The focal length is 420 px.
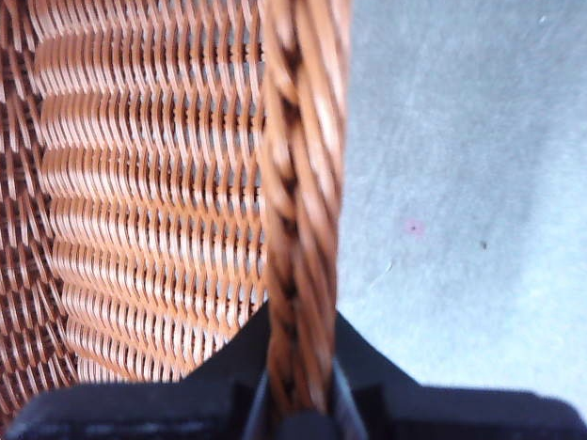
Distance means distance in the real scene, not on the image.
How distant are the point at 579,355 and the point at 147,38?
0.890 feet

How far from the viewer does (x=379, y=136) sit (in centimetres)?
23.7

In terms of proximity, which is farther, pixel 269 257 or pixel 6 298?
pixel 6 298

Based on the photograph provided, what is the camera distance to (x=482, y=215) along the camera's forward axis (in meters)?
0.23

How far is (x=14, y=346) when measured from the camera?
23.2 centimetres

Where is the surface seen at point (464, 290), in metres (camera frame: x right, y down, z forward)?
(0.098, 0.040, 0.241)

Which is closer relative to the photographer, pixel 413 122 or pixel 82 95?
pixel 82 95

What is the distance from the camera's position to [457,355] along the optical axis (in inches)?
9.85

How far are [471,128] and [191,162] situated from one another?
0.14 m

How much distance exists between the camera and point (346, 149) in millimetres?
245

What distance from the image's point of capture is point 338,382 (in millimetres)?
81

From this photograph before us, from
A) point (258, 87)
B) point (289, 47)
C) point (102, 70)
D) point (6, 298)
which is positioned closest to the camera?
point (289, 47)

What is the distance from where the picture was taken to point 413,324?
25.5cm

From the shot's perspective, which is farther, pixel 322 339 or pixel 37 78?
pixel 37 78

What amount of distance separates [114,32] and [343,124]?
0.16 m

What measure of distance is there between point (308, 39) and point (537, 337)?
0.23 meters

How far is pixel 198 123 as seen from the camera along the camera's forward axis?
180 millimetres

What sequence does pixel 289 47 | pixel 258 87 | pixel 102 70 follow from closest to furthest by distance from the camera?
pixel 289 47
pixel 258 87
pixel 102 70

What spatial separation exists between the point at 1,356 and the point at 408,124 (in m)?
0.25

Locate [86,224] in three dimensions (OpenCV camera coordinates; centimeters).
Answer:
(-10.5, 0.2, 21.8)

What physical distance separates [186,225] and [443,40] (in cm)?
15.8

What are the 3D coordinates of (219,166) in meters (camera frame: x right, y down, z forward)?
(-0.031, -0.022, 0.178)

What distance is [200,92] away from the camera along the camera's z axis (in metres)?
0.18
